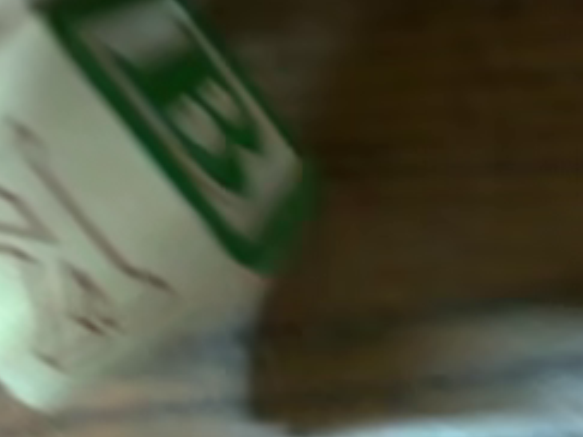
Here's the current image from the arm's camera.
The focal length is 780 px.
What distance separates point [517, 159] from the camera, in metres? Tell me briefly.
The camera is separated from point [517, 159] by 0.087 metres.
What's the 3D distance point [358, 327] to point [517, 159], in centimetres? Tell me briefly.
The distance from point [358, 327] to point [517, 159] is 2.8 centimetres.
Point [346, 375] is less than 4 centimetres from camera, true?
no
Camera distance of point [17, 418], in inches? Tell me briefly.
Point [17, 418] appears at a camera distance of 4.6 inches.
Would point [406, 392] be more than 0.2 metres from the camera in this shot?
no
